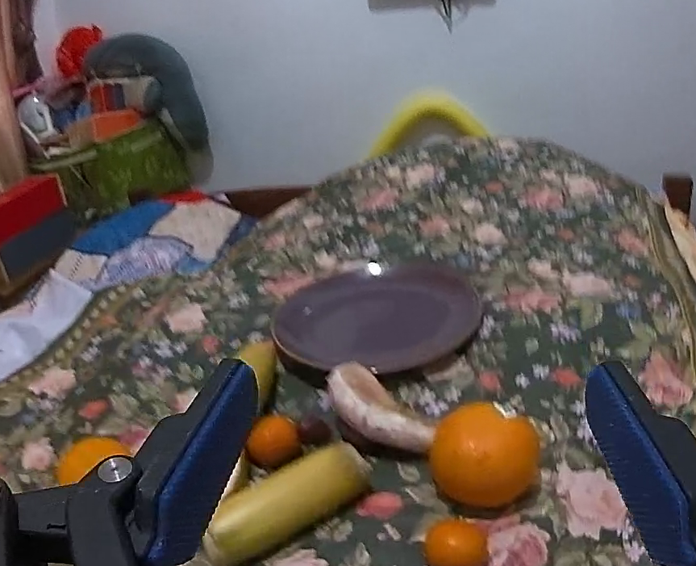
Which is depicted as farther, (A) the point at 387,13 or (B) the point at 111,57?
(B) the point at 111,57

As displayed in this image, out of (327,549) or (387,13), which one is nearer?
(327,549)

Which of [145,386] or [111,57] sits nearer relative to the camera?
[145,386]

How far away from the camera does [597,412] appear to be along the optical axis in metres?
0.101

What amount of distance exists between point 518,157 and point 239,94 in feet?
4.262

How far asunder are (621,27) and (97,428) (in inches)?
64.84

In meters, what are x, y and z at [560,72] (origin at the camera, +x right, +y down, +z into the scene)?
(0.668, -0.671, 1.387)

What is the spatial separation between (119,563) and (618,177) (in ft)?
2.700

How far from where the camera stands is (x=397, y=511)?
0.282 meters

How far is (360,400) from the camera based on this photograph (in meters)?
0.330

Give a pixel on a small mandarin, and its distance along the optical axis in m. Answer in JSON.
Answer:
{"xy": [456, 546], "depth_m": 0.230}

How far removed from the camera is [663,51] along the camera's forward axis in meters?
1.231

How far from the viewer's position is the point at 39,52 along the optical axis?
1804mm

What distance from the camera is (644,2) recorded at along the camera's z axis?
1.171 m

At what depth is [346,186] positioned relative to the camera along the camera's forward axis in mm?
851

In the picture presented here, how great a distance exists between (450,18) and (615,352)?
4.475 ft

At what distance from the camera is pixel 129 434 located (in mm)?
358

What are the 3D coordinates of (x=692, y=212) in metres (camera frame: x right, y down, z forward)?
(1.228, -0.235, 1.472)
